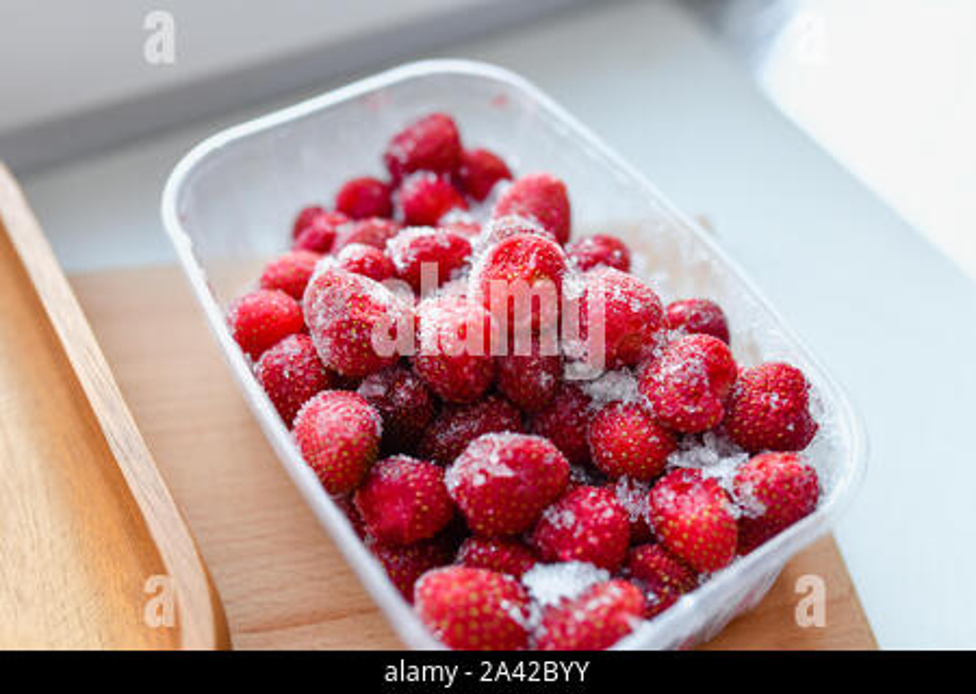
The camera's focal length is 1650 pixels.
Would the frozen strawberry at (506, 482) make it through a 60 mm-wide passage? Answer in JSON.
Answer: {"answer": true}
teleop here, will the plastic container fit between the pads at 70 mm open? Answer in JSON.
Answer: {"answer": false}
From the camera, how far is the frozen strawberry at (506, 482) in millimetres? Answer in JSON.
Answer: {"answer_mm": 330}
